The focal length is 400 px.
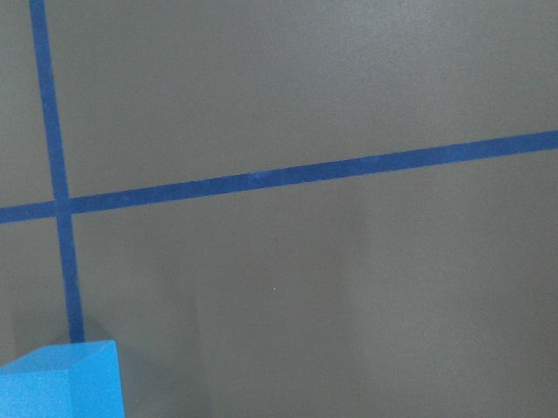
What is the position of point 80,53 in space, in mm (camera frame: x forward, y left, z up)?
(252, 125, 97)

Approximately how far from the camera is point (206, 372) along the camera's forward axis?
24.2 centimetres

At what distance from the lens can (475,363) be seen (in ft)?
0.743

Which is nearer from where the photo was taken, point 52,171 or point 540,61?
point 540,61

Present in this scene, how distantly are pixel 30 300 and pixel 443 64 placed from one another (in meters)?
0.289

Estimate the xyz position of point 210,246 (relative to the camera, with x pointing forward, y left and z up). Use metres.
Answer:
(0.242, 0.041, -0.023)

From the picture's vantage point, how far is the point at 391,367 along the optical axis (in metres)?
0.231

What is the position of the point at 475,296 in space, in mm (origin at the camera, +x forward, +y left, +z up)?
(227, -111, -50)

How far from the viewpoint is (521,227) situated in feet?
0.736

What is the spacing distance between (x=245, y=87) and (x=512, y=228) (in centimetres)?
17.3

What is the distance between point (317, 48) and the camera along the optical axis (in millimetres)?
237

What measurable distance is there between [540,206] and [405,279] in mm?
84

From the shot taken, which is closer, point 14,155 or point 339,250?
point 339,250

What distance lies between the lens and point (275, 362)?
238mm

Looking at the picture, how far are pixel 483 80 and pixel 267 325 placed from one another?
188 millimetres

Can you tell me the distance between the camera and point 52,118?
0.831 feet

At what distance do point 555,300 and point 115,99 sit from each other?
0.927 feet

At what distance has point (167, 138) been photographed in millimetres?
246

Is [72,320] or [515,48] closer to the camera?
[515,48]

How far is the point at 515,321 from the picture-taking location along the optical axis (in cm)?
22.4

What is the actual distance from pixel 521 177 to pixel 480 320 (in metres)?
0.084
